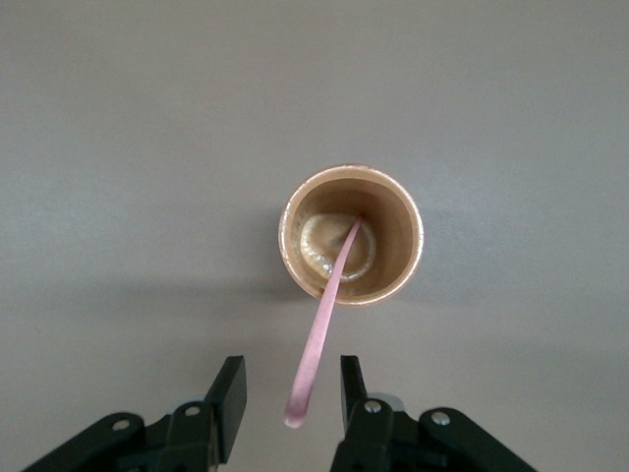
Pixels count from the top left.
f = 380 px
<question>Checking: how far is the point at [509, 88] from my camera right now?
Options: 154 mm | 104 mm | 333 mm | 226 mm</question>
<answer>333 mm</answer>
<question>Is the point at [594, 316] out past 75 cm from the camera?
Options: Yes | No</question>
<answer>No</answer>
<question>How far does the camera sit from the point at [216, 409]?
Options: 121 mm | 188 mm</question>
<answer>121 mm</answer>
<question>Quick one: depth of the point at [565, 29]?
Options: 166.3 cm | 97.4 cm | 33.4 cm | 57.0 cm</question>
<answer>33.4 cm</answer>
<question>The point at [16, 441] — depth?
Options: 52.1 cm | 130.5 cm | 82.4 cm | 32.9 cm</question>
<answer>32.9 cm</answer>
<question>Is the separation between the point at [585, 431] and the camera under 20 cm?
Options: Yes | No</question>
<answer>No</answer>
